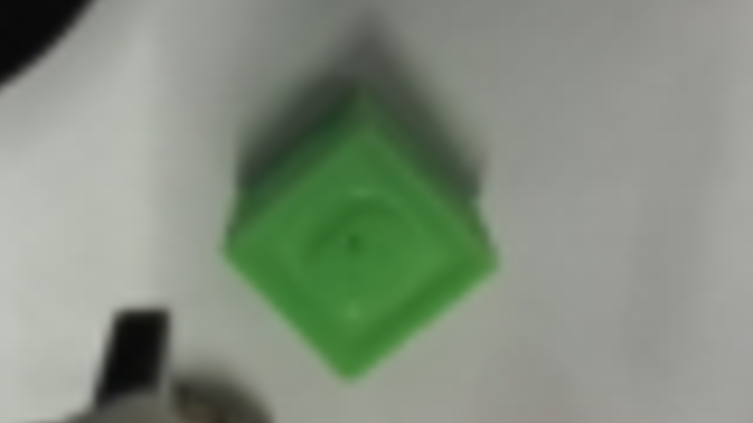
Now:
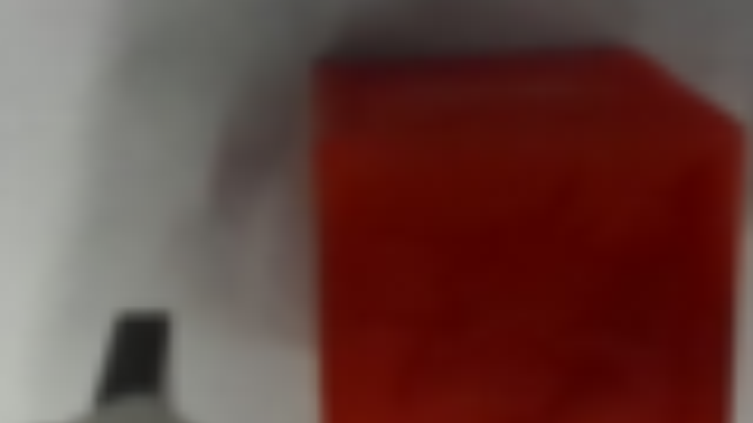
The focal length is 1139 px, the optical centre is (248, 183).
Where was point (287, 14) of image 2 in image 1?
out of view
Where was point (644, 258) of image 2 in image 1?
out of view
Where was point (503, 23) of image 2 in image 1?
out of view
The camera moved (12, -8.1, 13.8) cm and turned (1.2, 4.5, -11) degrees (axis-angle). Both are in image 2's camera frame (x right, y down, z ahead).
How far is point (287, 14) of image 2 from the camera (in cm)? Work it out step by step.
Same point in image 1: out of view, so can't triangulate
Depth by eye ~ 18.8 cm
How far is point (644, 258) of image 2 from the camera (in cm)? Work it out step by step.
Same point in image 1: out of view, so can't triangulate
Depth by eye ~ 14.6 cm
